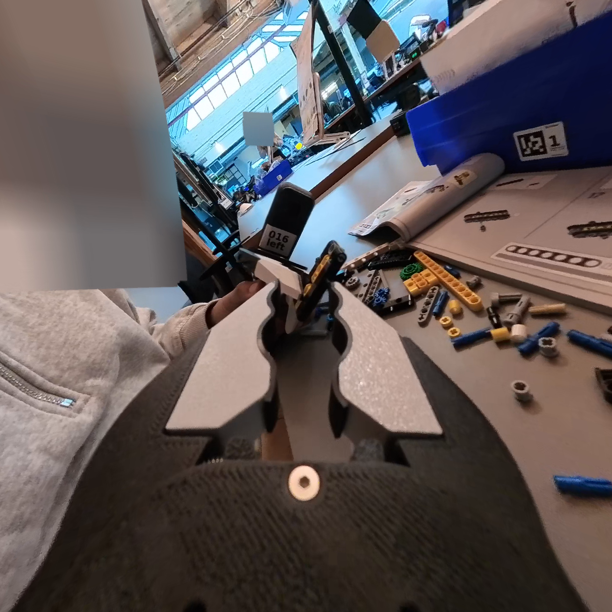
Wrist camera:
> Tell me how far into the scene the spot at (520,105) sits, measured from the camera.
In camera coordinates, the spot at (520,105) has a depth of 0.218 m.
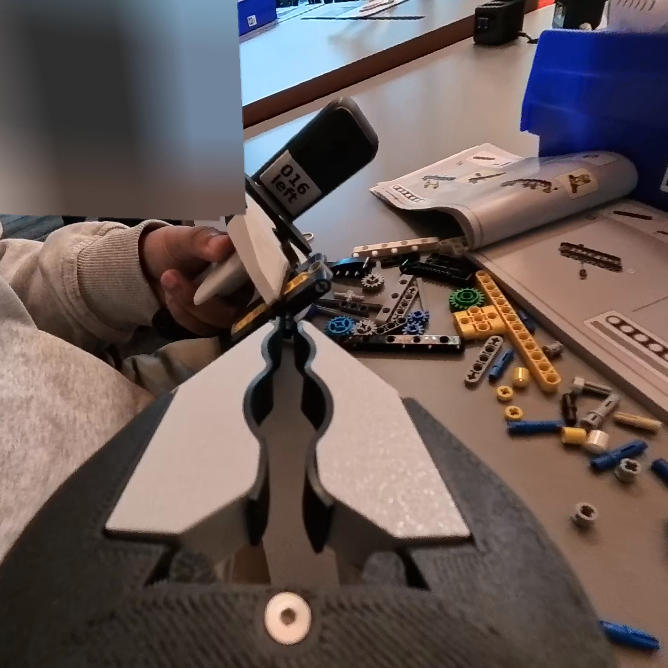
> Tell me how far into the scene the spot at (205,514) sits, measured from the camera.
In camera coordinates, the spot at (205,514) has a depth of 0.063 m.
